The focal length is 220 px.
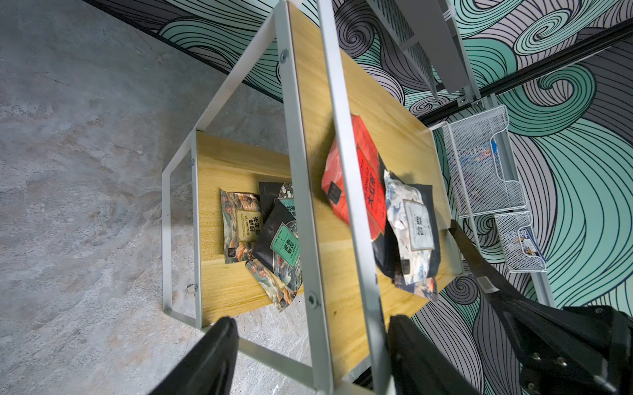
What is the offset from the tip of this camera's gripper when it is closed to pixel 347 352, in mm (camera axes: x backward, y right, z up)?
(-14, 18, -20)

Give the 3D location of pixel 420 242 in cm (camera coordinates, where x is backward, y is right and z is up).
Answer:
(-17.9, 8.7, -3.1)

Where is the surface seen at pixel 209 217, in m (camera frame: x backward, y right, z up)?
(-0.246, -0.113, -0.016)

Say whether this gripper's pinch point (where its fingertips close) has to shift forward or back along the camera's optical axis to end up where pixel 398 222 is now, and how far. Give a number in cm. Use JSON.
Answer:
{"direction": "forward", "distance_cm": 7.1}

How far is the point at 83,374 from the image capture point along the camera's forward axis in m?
0.263

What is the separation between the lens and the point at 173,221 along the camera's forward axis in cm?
36.3

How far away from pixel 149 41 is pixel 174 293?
40.9 centimetres

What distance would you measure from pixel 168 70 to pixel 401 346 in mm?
519

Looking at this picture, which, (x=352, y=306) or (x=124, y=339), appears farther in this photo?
(x=124, y=339)

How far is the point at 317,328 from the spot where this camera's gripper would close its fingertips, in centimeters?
1.2

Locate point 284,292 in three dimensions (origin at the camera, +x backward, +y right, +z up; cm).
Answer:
(-28.9, -3.6, -11.1)

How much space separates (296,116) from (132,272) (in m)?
0.341

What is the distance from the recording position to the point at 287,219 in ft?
0.988

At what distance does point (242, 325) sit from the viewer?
0.408 m

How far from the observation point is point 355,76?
183 mm

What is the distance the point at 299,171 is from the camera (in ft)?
0.392

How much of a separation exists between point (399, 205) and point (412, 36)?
0.267 metres

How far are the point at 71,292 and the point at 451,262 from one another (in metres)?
0.468

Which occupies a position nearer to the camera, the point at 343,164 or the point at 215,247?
the point at 343,164

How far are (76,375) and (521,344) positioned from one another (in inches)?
19.80

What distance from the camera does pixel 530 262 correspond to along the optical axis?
21.46 inches

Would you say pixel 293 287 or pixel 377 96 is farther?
pixel 293 287

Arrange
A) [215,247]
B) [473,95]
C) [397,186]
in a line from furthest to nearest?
1. [473,95]
2. [215,247]
3. [397,186]

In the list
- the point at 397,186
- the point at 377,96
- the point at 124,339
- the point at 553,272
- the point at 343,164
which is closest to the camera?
the point at 343,164

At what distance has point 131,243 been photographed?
31.9 cm

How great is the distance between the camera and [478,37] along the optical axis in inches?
20.10

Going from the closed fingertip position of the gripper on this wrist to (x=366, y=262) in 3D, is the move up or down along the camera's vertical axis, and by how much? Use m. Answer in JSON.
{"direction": "up", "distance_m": 0.026}
